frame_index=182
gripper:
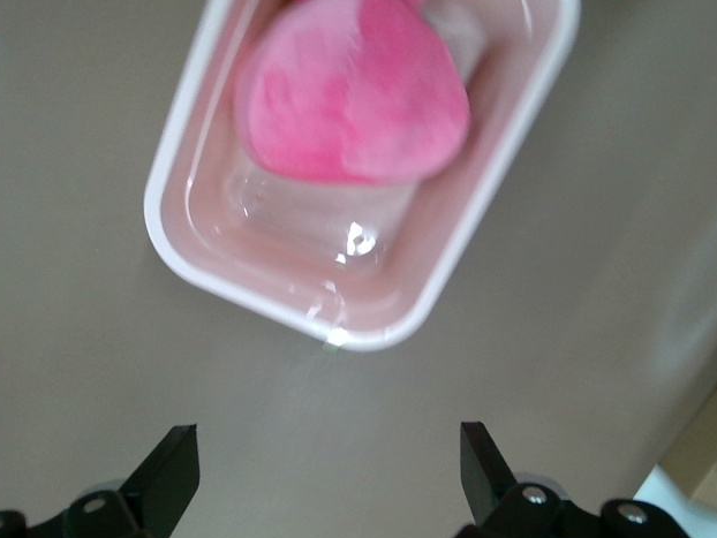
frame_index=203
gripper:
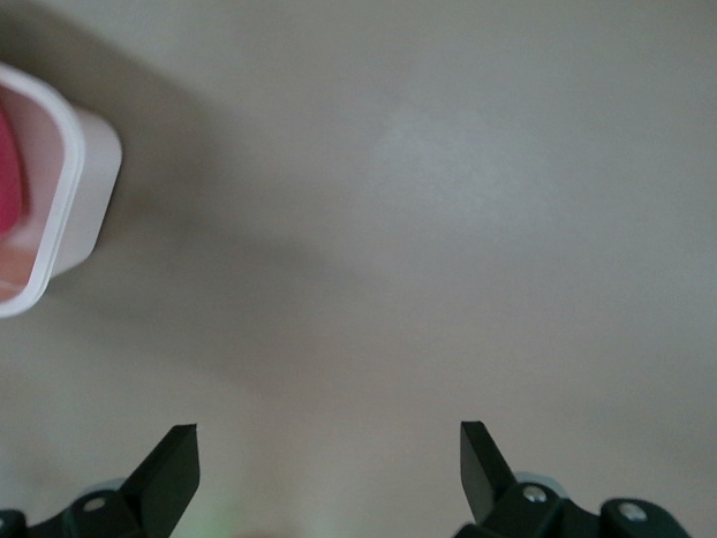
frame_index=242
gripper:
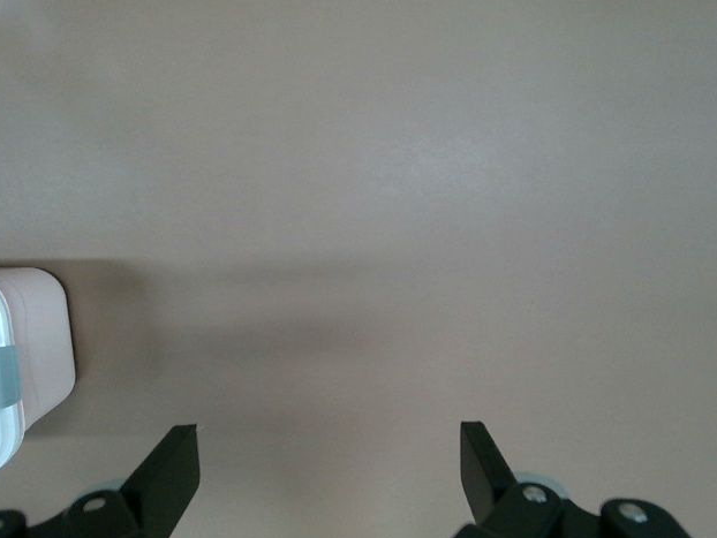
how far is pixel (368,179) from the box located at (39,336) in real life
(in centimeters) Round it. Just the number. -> 45
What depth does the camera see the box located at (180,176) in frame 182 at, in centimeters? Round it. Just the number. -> 35
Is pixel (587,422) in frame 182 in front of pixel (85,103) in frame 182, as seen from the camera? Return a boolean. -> False
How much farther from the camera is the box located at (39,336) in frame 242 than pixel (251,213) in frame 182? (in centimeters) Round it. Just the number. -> 7
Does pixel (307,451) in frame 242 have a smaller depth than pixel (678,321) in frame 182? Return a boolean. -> False
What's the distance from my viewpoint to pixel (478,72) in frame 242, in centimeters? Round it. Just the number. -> 55
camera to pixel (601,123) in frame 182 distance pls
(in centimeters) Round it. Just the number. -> 46
